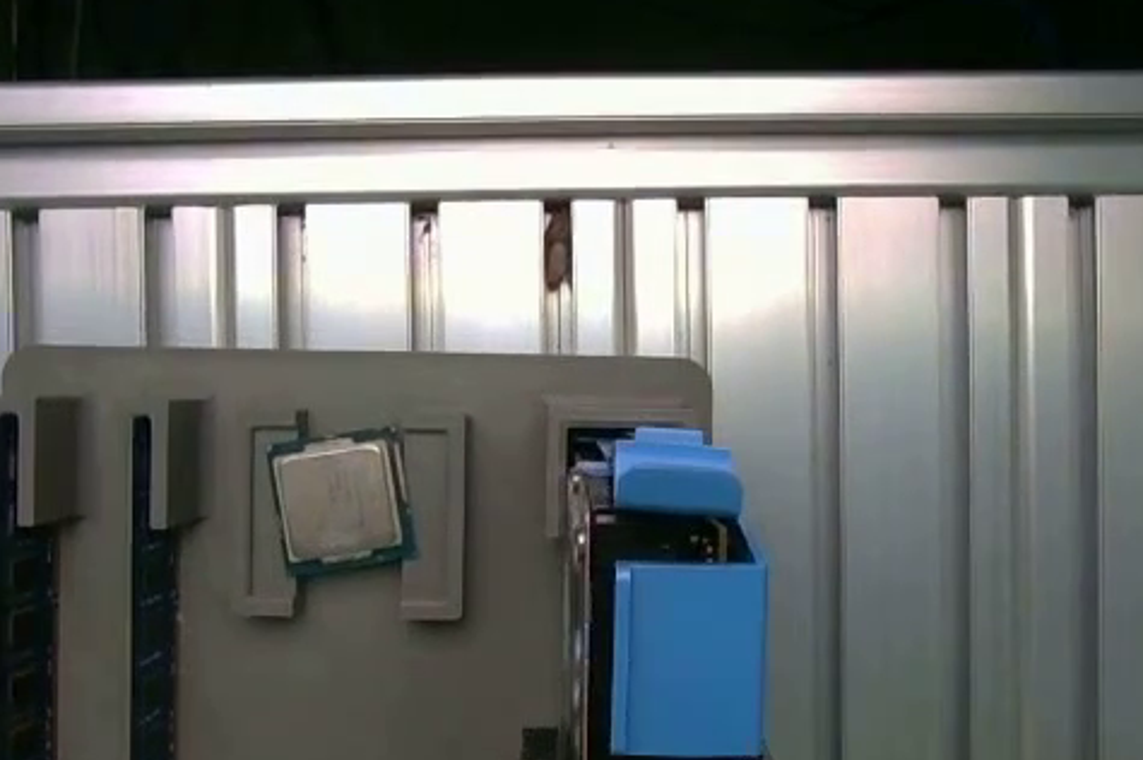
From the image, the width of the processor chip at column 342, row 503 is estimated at 35 millimeters.
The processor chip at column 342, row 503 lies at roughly 265 millimeters from the camera.
